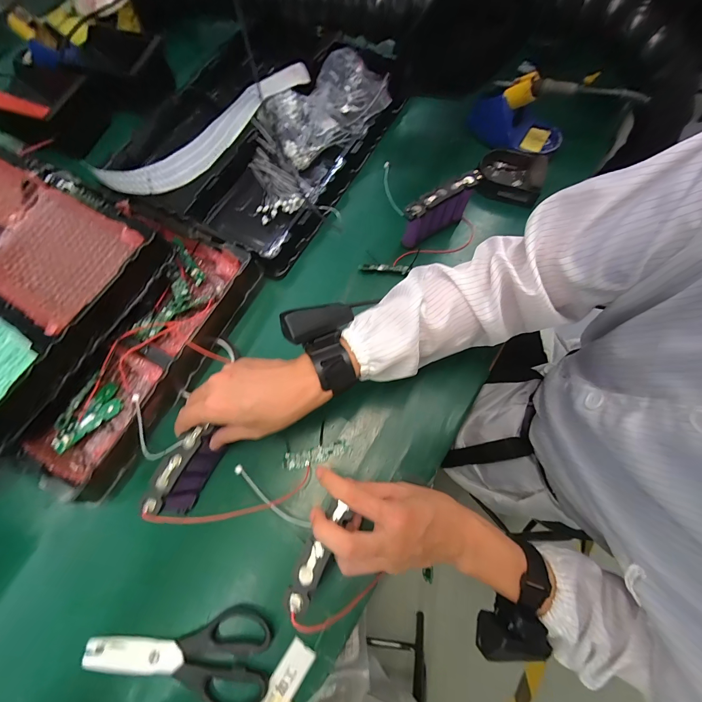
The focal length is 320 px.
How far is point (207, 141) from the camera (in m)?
0.515
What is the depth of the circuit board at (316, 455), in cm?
38.7
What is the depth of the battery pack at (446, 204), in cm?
45.6
